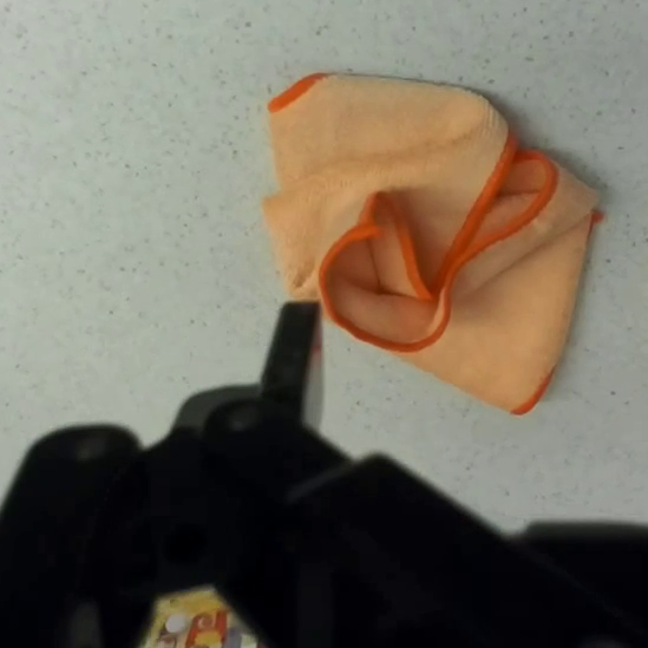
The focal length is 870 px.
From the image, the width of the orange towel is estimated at 164 mm.
